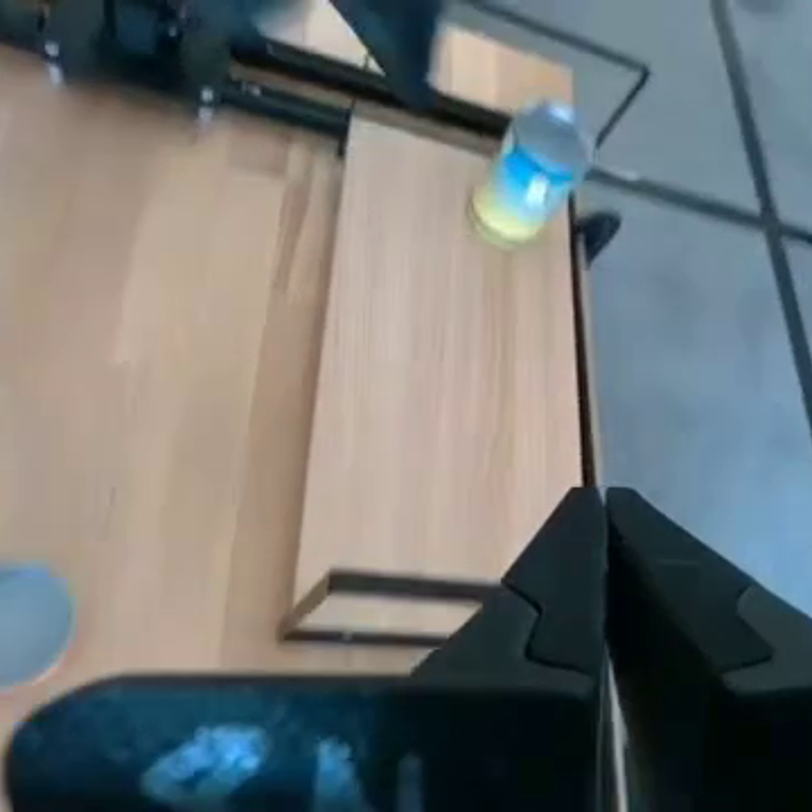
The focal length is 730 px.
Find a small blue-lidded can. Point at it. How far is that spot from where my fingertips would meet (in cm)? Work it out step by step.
Where the fingertips would meet: pixel (588, 525), depth ≈ 10.9 cm
Small blue-lidded can: pixel (546, 154), depth ≈ 52.3 cm
Forward = object depth − fingertip depth = 52.3 − 10.9 = 41.4 cm
Right of the fingertips ≈ 1.1 cm
Down from the fingertips ≈ -19.5 cm
Total distance = √(forward² + right² + down²) = √(41.4² + 1.1² + (-19.5)²) = 45.8 cm
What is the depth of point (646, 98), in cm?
234.1
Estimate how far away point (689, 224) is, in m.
2.165
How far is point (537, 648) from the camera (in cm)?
6.1
